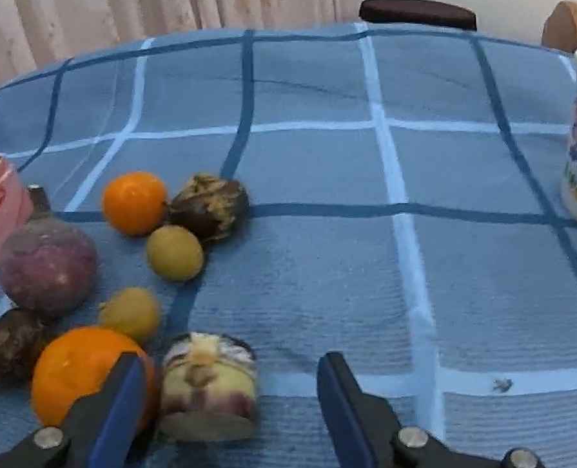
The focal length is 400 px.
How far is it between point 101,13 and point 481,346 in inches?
51.93

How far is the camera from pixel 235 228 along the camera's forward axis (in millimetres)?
197

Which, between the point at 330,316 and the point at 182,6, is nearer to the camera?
the point at 330,316

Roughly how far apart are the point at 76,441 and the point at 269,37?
13.61 inches

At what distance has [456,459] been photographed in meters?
0.071

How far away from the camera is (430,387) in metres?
0.131

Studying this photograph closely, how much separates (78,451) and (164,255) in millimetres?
116

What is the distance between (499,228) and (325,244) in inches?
3.98

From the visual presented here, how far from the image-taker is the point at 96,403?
81 mm

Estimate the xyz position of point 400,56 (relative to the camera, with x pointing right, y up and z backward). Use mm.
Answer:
(99, 151, -304)

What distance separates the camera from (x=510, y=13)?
1.763 meters

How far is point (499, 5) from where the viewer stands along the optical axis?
1.766 metres

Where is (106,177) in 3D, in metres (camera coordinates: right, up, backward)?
(-0.131, 0.043, -0.263)

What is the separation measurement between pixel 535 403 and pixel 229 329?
13.2 centimetres

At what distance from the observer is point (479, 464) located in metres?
0.070

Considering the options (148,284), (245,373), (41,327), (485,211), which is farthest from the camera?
(485,211)

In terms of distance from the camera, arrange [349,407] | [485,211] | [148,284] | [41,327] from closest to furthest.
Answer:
[349,407] < [41,327] < [148,284] < [485,211]

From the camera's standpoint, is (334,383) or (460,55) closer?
(334,383)

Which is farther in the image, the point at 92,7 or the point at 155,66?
the point at 92,7

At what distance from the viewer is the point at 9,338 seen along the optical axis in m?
0.130

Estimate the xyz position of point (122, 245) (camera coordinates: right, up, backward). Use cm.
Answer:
(-9.2, -0.6, -20.7)

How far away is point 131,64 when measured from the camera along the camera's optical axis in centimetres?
33.9

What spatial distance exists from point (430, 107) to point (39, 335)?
0.305m
